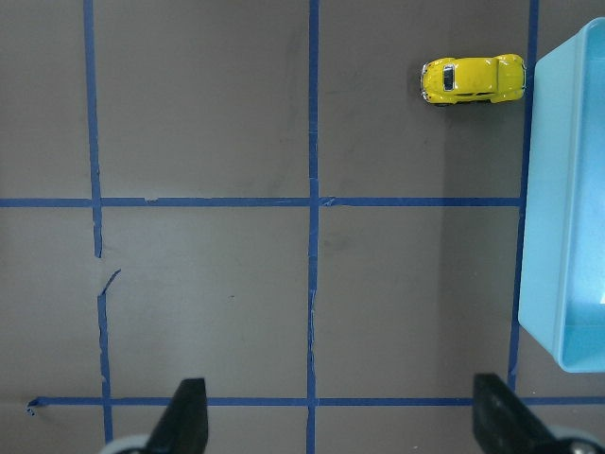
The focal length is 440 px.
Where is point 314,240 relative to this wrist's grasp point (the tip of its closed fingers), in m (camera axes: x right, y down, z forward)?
(-0.004, -0.041, 0.341)

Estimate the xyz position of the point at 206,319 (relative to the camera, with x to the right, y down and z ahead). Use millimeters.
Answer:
(-119, 111, 512)

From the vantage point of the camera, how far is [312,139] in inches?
19.16

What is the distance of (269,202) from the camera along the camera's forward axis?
1.625 ft

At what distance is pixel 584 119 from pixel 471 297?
0.236m

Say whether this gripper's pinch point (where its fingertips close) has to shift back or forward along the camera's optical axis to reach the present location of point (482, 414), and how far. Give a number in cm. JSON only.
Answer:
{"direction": "back", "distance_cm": 2.2}

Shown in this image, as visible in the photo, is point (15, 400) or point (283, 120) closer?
point (283, 120)

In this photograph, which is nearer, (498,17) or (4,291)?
(498,17)

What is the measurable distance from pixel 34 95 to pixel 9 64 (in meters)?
0.041

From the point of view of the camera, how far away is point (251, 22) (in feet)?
1.543

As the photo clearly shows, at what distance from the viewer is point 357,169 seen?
491 millimetres

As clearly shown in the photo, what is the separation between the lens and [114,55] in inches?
18.65

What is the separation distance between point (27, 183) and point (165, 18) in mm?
240

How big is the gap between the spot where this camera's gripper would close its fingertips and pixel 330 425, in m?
0.413

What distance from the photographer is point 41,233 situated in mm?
498

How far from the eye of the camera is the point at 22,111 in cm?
48.0

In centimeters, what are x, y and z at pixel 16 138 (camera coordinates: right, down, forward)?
(-32.5, -9.5, 48.4)

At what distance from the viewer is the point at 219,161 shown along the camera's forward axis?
1.605 ft

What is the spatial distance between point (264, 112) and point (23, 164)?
0.277 meters

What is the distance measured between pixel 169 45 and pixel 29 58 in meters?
0.154

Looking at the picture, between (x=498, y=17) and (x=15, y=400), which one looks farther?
(x=15, y=400)

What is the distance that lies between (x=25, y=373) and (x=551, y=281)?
23.53 inches

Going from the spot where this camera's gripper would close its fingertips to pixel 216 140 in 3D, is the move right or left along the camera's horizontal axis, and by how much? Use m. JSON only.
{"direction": "left", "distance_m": 0.112}

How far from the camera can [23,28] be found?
18.47 inches

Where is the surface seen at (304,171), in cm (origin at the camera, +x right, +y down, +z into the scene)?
(-0.4, -5.9, 49.1)
